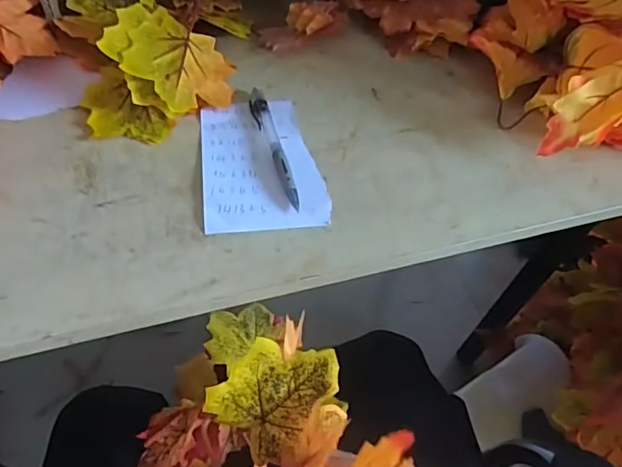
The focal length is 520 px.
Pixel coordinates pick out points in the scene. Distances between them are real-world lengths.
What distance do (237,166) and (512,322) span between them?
79.4 cm

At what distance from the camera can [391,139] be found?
1.466 ft

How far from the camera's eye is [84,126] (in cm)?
42.5

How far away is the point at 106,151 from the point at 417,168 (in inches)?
9.97

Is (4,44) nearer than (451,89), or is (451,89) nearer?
(4,44)

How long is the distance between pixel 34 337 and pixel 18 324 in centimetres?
1.3

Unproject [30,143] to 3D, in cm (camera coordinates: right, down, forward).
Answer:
(-22.4, -7.2, 41.1)

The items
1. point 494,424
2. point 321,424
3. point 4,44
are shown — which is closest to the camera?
point 321,424

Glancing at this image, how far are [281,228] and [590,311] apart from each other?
2.277 feet

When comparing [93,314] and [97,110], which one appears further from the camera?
[97,110]

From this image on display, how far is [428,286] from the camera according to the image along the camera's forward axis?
1170 millimetres

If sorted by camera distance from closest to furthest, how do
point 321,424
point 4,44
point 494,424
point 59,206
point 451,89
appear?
point 321,424 < point 59,206 < point 4,44 < point 451,89 < point 494,424

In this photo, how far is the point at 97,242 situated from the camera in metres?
0.37

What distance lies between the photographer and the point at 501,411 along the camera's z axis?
0.85m

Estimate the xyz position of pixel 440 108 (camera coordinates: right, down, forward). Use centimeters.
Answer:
(11.8, -11.4, 47.2)

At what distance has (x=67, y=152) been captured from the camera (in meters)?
0.41

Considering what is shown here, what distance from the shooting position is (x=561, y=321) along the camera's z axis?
0.96m

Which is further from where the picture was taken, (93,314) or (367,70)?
(367,70)

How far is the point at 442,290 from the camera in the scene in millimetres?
1153

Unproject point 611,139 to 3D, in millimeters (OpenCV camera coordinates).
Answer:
(260, -82, 450)

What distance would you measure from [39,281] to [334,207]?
0.21 metres

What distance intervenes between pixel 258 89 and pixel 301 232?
6.10 inches

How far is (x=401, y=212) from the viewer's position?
1.312ft
